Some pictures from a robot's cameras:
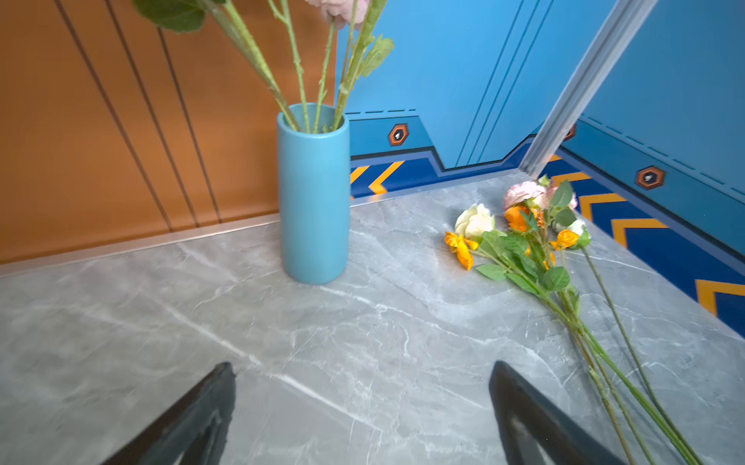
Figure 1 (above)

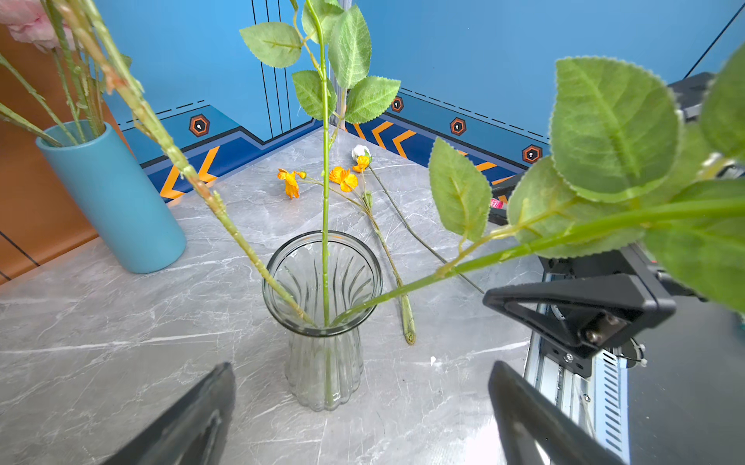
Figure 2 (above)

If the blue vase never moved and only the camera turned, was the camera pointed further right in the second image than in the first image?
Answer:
yes
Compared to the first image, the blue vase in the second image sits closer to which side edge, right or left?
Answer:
left
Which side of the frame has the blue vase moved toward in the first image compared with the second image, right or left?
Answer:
right
